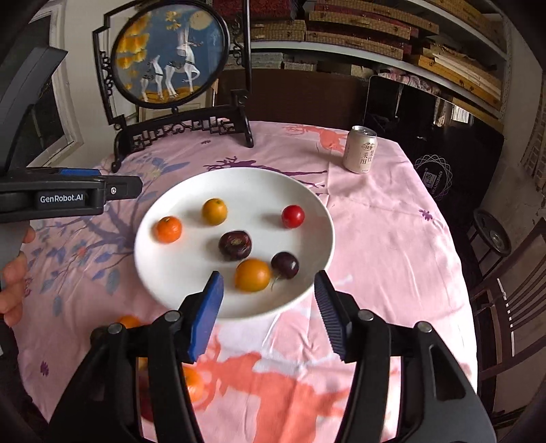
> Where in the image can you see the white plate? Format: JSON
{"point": [317, 218]}
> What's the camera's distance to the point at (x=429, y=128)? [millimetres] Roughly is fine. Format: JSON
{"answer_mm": 793}
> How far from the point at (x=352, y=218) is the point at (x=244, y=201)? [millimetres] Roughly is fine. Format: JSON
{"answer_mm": 169}
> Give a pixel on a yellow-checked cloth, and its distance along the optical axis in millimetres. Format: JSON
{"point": null, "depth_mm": null}
